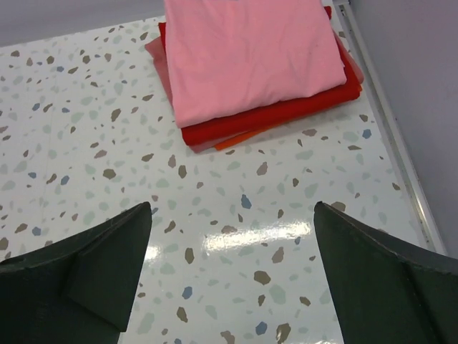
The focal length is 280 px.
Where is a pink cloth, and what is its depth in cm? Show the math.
Location: (242, 55)
Edge pixels: (168, 65), (330, 25)
Size in the image = √((330 - 168)² + (65 - 25)²) = 167 px
Actual size ≈ 21.9 cm
Distance from the camera = focal length × actual size / size in the image = 280 × 21.9 / 167 = 36.7 cm
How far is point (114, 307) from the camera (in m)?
0.10
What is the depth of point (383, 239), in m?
0.09
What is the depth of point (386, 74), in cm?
44.5
